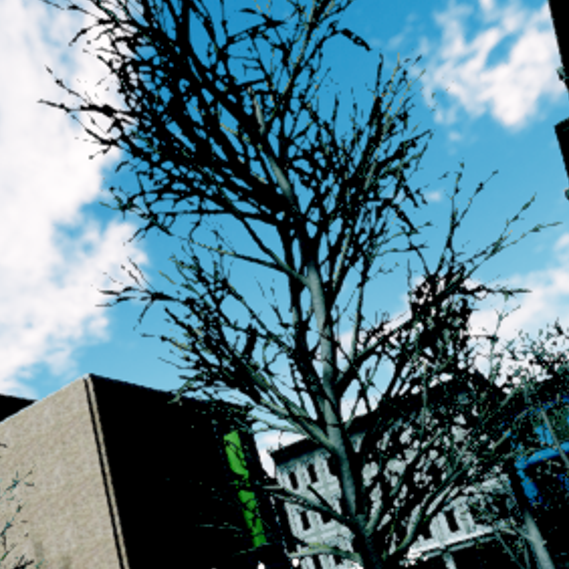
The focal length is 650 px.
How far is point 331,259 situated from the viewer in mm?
7186

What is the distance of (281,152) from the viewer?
10.0 meters

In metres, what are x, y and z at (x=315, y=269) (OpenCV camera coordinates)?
(0.32, -0.08, 7.68)

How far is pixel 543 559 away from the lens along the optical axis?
15.9m

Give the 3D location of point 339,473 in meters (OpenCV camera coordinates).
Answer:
(0.58, 2.09, 6.77)

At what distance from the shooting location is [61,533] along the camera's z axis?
20918 millimetres

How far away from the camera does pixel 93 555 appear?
1995cm

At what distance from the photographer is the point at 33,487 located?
72.9 feet

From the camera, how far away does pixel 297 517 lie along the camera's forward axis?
44.6 metres

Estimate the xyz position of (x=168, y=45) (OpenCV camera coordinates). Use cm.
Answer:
(-134, -251, 780)

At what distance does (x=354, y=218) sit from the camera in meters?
7.12

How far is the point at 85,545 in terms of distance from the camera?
20245 millimetres
